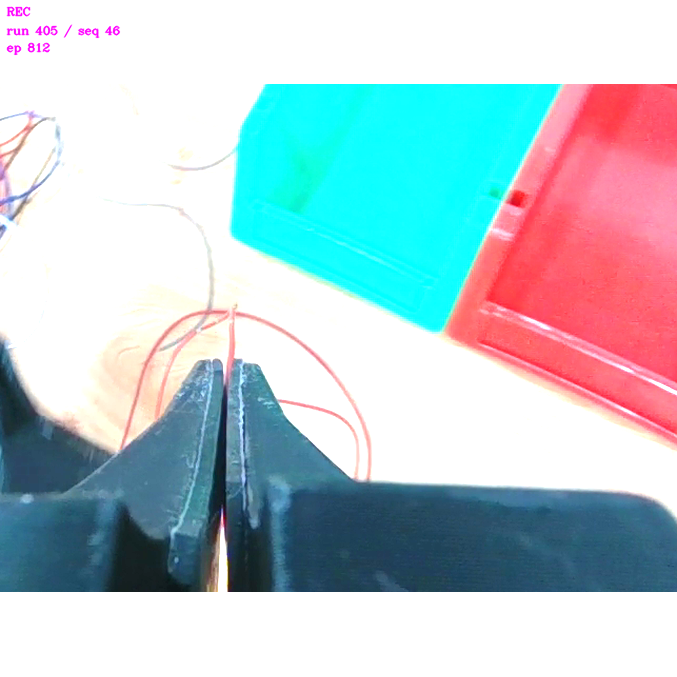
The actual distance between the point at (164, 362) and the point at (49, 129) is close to 18.1cm.
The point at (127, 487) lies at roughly 7.8cm from the camera.
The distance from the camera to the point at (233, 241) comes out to 38.6cm.
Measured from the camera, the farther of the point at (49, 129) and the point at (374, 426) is the point at (49, 129).
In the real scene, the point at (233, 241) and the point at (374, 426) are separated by 13.0cm, point to point.
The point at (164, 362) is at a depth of 37.8cm.
